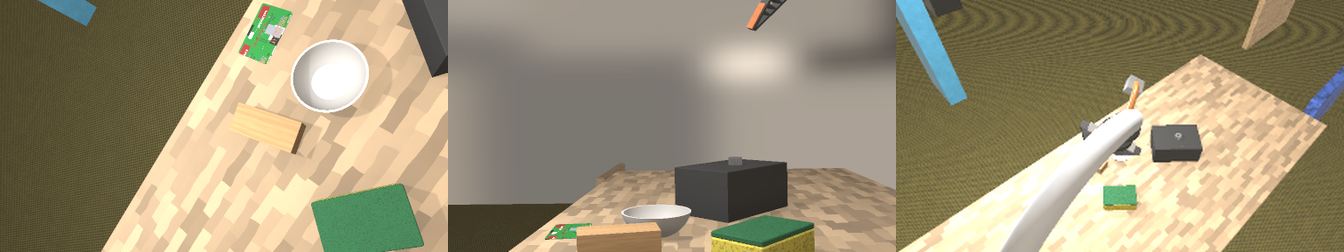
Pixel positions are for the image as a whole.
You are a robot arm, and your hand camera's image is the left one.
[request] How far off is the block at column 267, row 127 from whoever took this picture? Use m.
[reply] 0.42 m, roughly.
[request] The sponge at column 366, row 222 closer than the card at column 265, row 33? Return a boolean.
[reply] true
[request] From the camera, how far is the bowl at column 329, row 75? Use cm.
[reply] Roughly 42 cm.
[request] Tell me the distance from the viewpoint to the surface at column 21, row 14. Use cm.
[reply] The surface at column 21, row 14 sits about 216 cm away.
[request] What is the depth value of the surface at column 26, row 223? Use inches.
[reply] Close to 72 in.
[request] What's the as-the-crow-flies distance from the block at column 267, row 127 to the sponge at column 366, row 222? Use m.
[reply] My estimate is 0.16 m.
